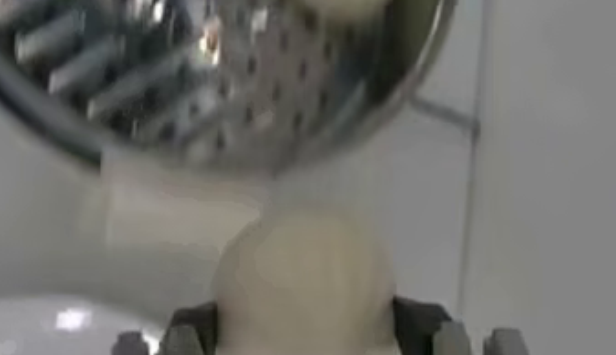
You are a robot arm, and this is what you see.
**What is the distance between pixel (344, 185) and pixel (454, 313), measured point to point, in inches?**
6.6

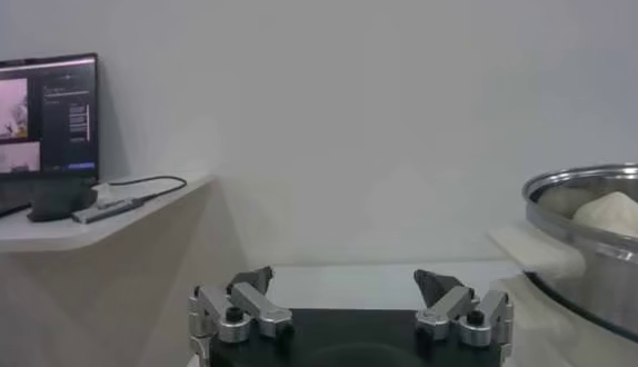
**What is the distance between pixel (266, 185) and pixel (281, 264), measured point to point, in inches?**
6.5

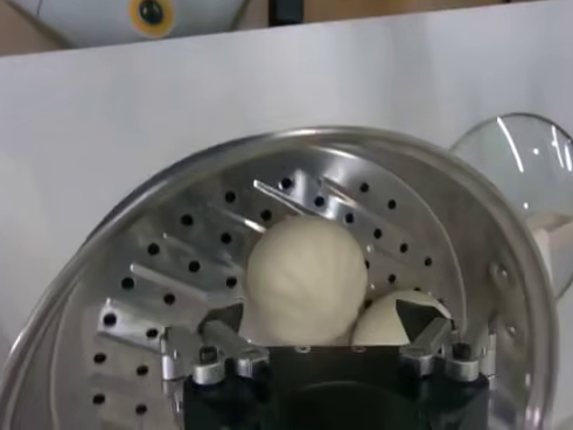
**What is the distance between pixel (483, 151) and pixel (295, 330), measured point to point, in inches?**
14.5

